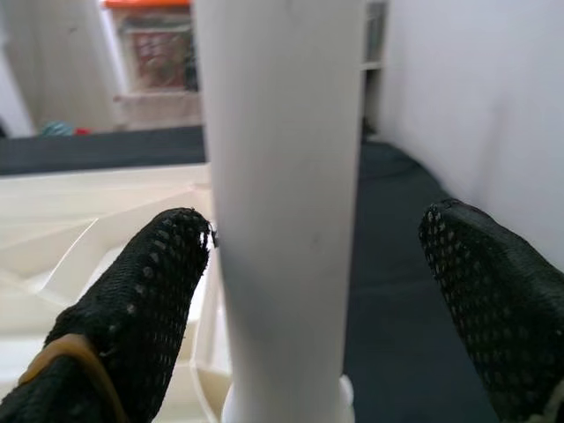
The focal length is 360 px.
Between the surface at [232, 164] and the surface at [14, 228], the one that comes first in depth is the surface at [232, 164].
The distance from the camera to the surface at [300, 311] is 83 mm.
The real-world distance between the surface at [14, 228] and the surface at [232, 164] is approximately 332 mm.
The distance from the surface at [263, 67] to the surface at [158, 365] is 59 mm.
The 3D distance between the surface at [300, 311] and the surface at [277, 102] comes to 47 mm.
